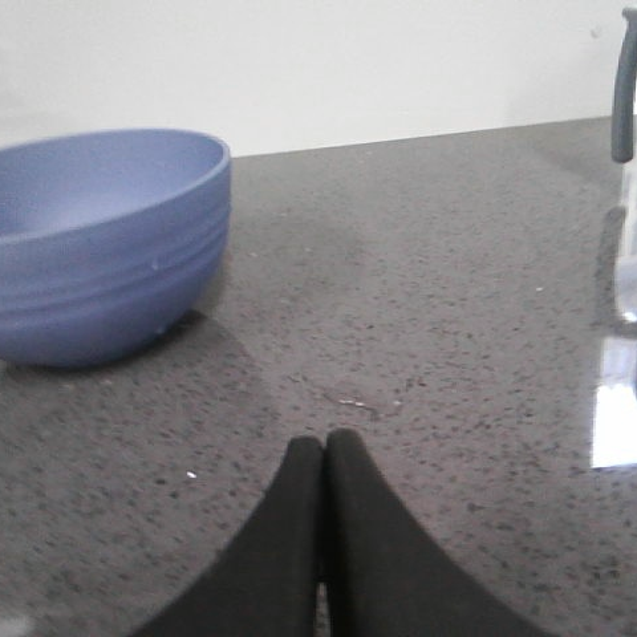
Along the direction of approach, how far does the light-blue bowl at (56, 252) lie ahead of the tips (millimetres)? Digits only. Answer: 109
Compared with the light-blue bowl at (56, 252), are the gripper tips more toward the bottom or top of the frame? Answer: Bottom.
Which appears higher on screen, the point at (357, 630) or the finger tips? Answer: The finger tips.
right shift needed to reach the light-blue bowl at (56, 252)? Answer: No.
